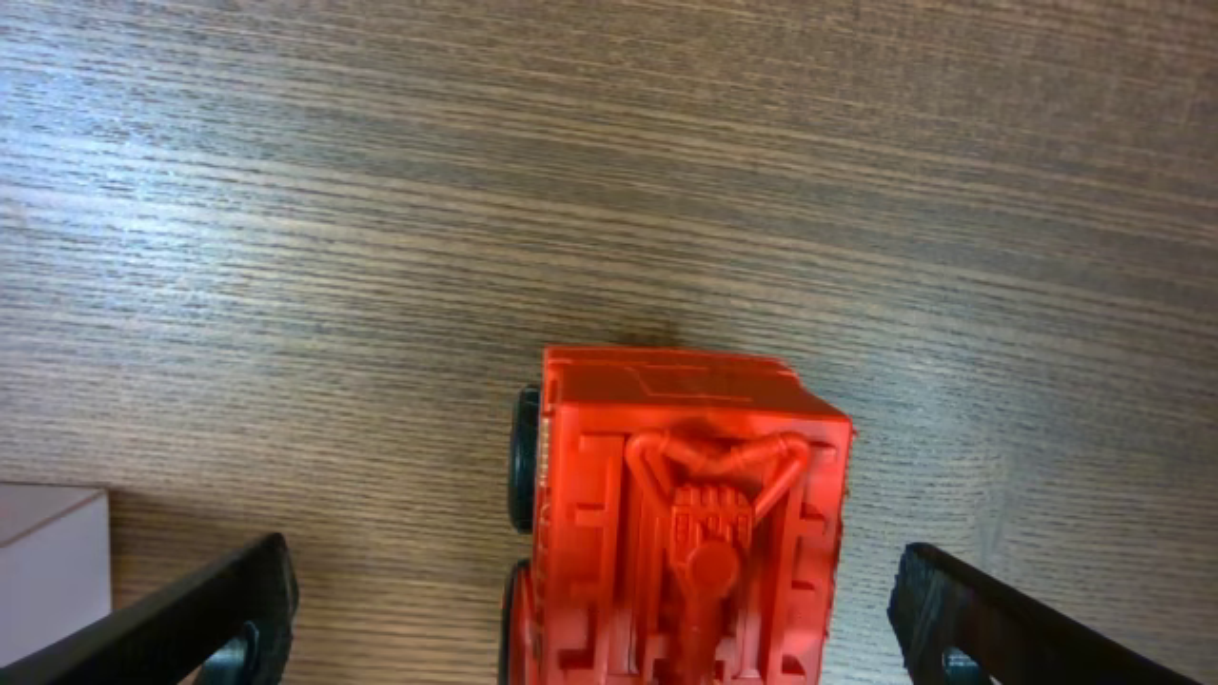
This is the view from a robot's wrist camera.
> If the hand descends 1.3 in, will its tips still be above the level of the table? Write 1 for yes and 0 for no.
1
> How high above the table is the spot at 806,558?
approximately 2.6 in
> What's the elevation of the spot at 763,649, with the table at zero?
approximately 2.7 in
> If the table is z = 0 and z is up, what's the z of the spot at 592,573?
approximately 2.7 in
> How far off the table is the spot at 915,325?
approximately 0.0 in
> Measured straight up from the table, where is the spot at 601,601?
approximately 2.7 in
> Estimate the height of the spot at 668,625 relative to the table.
approximately 2.7 in
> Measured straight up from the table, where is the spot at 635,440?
approximately 2.7 in
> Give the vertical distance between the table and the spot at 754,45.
approximately 0.0 in
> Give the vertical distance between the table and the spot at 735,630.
approximately 2.7 in
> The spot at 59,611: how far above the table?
approximately 0.7 in
